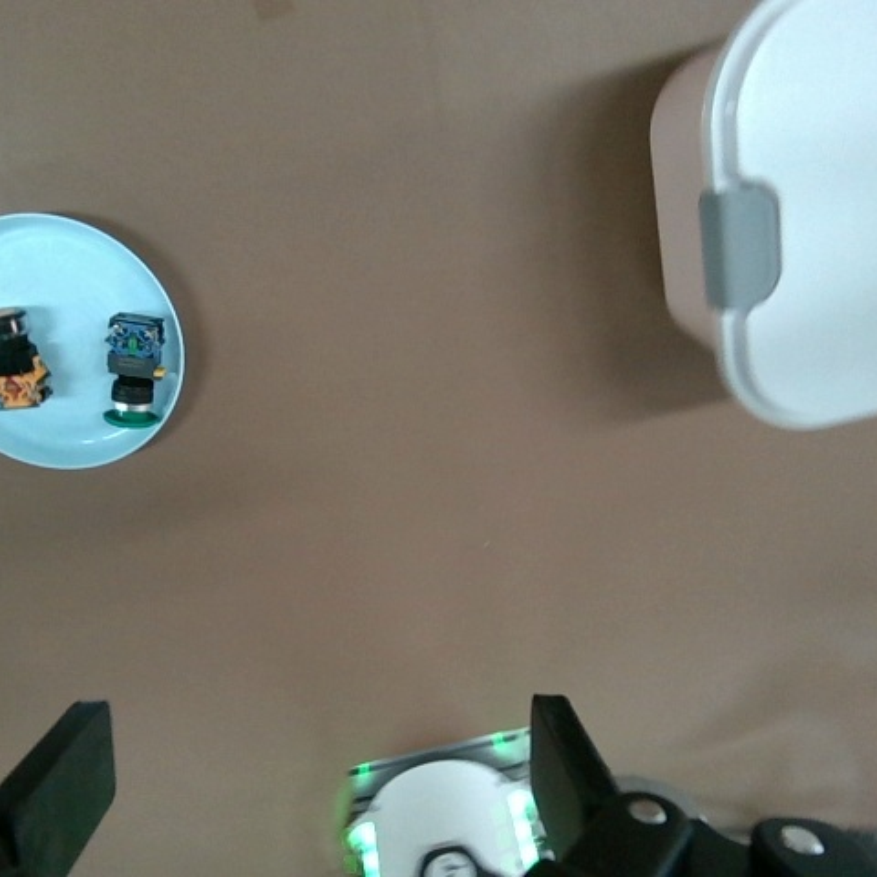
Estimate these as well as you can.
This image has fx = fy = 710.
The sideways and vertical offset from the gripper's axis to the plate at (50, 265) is 21.5 cm left and 16.0 cm up.
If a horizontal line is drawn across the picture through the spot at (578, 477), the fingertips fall below it.
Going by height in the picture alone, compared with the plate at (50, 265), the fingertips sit lower.
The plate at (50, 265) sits 43.6 cm from the gripper's fingertips.
